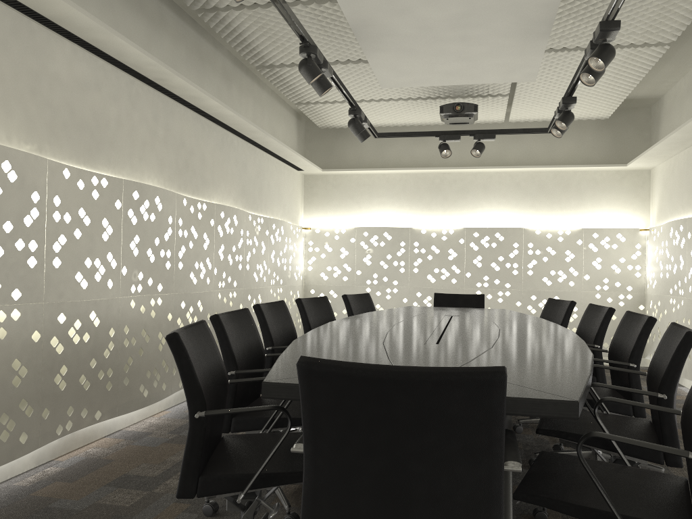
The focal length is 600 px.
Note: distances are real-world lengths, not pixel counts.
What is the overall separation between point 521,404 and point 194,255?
3156 millimetres

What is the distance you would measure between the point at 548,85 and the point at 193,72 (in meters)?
2.86

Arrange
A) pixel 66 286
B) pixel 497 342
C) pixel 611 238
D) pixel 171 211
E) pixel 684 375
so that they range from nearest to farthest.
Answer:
pixel 497 342 → pixel 66 286 → pixel 171 211 → pixel 684 375 → pixel 611 238

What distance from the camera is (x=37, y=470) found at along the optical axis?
2.71m

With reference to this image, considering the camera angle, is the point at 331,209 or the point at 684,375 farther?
the point at 331,209

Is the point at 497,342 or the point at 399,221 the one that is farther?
the point at 399,221

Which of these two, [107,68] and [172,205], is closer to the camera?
[107,68]

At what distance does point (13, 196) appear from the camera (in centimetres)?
251

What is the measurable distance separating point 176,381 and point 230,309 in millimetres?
964

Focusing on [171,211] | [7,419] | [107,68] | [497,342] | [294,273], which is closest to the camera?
[497,342]

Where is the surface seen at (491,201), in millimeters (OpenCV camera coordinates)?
(1578, -633, 6492)

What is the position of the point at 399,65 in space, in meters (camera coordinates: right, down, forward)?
(0.32, -1.15, 3.55)

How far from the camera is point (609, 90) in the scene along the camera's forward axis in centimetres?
510

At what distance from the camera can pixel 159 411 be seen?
151 inches

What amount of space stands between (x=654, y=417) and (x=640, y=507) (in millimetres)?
959

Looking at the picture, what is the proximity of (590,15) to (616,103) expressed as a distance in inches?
80.3

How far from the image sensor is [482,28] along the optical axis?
2990 mm

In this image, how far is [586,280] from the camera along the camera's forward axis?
6142 mm

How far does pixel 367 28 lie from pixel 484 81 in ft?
3.64

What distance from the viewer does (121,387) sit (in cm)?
331

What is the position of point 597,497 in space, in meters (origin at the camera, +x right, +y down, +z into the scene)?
(0.62, 0.59, 1.48)

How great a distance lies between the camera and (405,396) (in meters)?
1.15

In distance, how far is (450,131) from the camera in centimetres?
497
